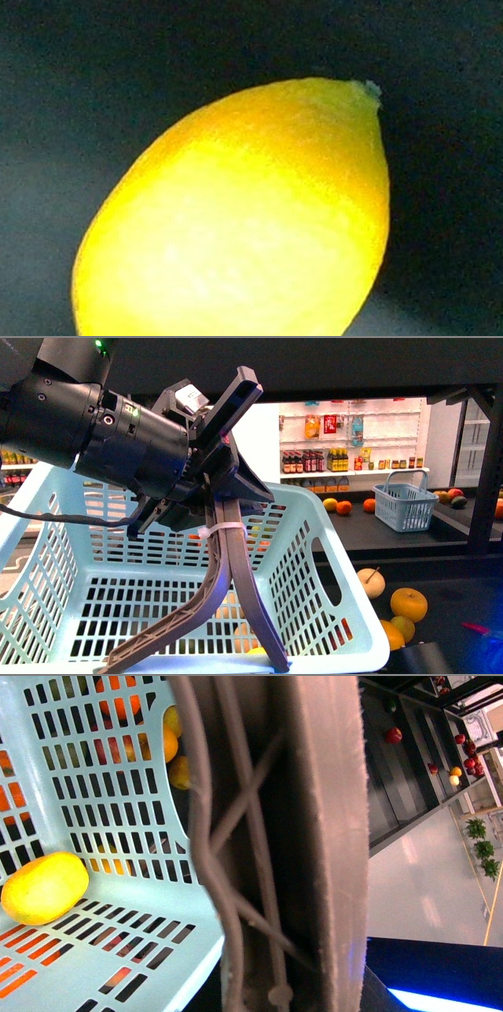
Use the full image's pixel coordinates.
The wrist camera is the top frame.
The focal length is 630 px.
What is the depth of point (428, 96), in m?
0.209
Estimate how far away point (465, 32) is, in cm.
21.6
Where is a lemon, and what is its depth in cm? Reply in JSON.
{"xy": [236, 251], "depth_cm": 12.1}
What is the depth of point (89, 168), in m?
0.198
